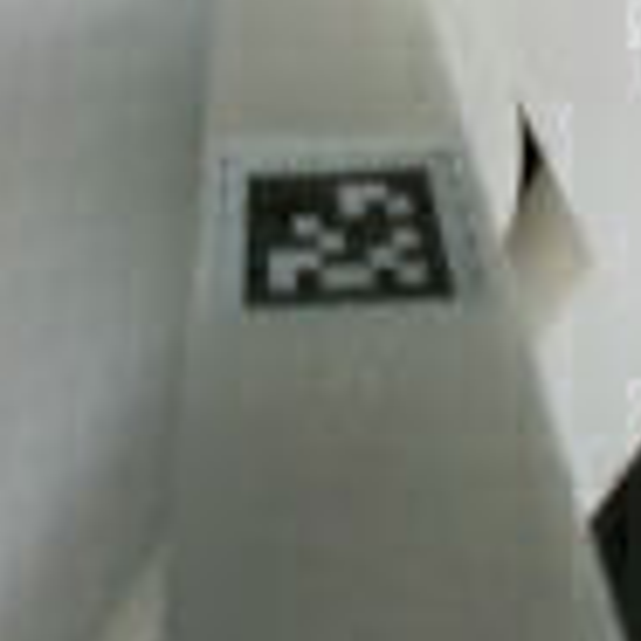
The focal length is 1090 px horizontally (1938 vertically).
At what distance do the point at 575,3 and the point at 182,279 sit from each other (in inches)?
2.90

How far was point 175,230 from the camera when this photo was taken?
192 mm

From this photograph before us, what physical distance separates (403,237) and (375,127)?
1.5cm

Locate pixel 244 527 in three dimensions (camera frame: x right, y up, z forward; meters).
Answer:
(-0.006, -0.008, 0.080)

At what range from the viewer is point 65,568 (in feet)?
0.669

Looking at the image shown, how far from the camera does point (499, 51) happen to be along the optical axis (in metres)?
0.164

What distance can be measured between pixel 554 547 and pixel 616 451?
0.106 m

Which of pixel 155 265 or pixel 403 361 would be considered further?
pixel 155 265

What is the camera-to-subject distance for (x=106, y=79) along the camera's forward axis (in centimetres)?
18.6

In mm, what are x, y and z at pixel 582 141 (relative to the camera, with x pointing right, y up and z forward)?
(40, 16, 168)

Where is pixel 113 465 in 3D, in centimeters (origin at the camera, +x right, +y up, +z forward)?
(-3.8, -1.5, 20.0)

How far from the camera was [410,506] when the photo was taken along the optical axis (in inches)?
3.20

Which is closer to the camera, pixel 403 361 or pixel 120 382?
pixel 403 361

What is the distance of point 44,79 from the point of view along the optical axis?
185mm

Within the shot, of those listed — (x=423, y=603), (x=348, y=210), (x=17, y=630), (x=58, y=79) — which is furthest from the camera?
(x=17, y=630)

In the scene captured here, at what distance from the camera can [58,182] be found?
189 mm

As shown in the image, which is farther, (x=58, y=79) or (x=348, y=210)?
(x=58, y=79)

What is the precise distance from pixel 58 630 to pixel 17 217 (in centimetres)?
4.6

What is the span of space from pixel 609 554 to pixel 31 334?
113 millimetres

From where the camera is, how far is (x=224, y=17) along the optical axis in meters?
0.133

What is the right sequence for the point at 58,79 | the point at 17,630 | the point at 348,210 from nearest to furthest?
the point at 348,210
the point at 58,79
the point at 17,630

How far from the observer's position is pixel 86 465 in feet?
0.656

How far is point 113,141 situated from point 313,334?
0.102 meters
